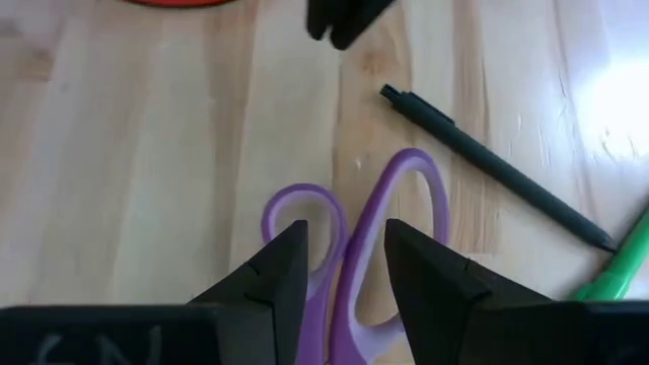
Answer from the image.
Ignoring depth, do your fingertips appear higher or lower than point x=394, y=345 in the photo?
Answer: Higher
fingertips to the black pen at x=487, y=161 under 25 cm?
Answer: Yes
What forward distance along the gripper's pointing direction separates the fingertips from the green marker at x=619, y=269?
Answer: ~4.5 cm
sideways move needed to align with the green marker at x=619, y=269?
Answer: Right 14.0 cm
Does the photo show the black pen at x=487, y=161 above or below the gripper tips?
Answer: Above
